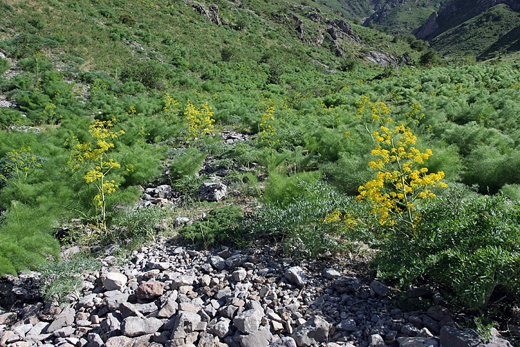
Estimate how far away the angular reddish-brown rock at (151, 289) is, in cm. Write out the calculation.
Edge pixels: (135, 290), (163, 290)
Real span ~ 30.8 cm
Span in pixels = 163 - 135 = 28 px
Focal length ~ 290 px
Distance from the camera = focal length * real span / span in pixels = 290 * 30.8 / 28 = 319.0 cm
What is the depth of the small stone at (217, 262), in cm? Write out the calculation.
Edge pixels: (208, 258), (226, 266)
Real span ~ 24.8 cm
Span in pixels = sqrt((226 - 208)**2 + (266 - 258)**2) = 20 px
Distance from the camera = focal length * real span / span in pixels = 290 * 24.8 / 20 = 359.6 cm
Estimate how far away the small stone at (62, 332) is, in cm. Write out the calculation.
Edge pixels: (53, 334), (75, 329)
Real span ~ 21.9 cm
Span in pixels = sqrt((75 - 53)**2 + (334 - 329)**2) = 23 px
Distance from the camera = focal length * real span / span in pixels = 290 * 21.9 / 23 = 276.1 cm
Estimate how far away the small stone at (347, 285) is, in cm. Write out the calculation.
Edge pixels: (332, 286), (360, 282)
Real span ~ 29.8 cm
Span in pixels = sqrt((360 - 332)**2 + (286 - 282)**2) = 28 px
Distance from the camera = focal length * real span / span in pixels = 290 * 29.8 / 28 = 308.6 cm
